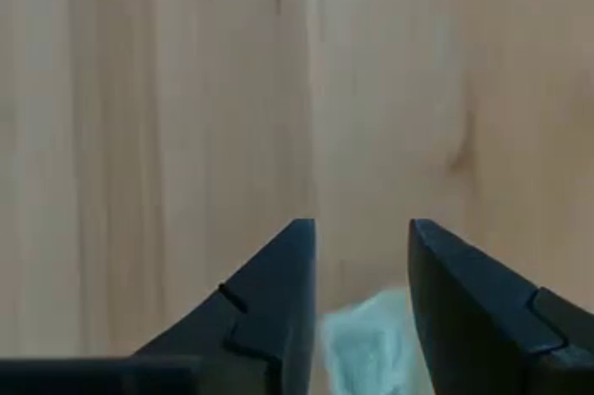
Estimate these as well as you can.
### Report the packet at pixel (369, 360)'s offset above or below the gripper's aim line in the gripper's frame.
A: down 45 millimeters
B: up 45 millimeters
A: down 45 millimeters

### What forward distance along the approach axis separates the fingertips from the packet at pixel (369, 360)?
A: 41 millimeters
B: 19 millimeters
B: 19 millimeters

